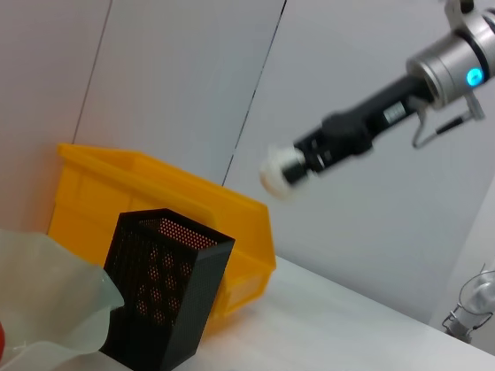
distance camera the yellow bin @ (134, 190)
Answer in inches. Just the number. 20.0
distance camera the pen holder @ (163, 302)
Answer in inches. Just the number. 15.7
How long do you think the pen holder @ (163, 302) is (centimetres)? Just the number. 13.3
